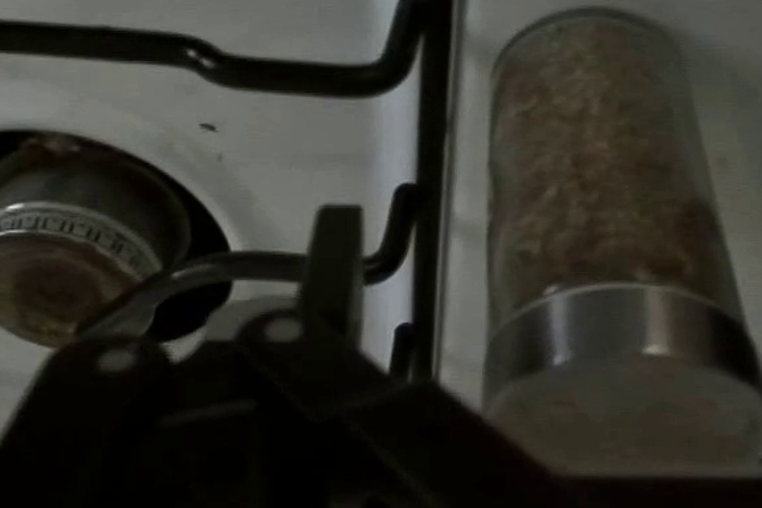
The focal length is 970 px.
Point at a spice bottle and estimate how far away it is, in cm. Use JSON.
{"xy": [624, 377], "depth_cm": 14.3}
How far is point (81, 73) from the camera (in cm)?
26.3
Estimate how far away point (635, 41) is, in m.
0.201
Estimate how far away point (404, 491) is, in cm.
8.5
